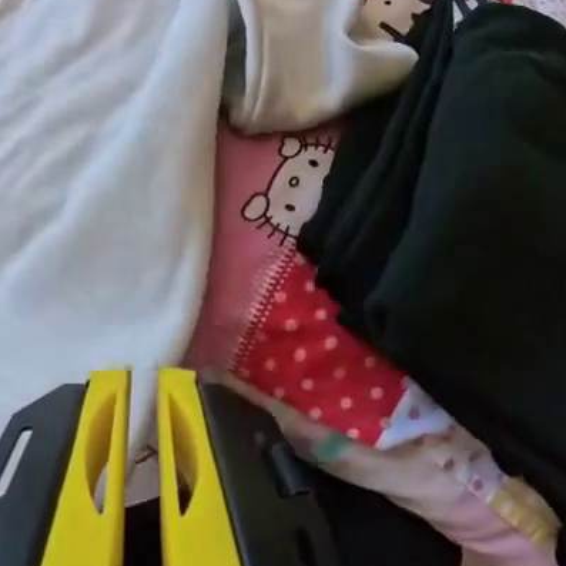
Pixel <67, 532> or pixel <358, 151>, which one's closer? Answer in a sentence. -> Pretty sure it's pixel <67, 532>.
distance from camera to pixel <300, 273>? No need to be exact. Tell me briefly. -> Estimated at 27cm.
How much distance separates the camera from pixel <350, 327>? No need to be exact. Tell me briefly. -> Roughly 25cm from the viewpoint.
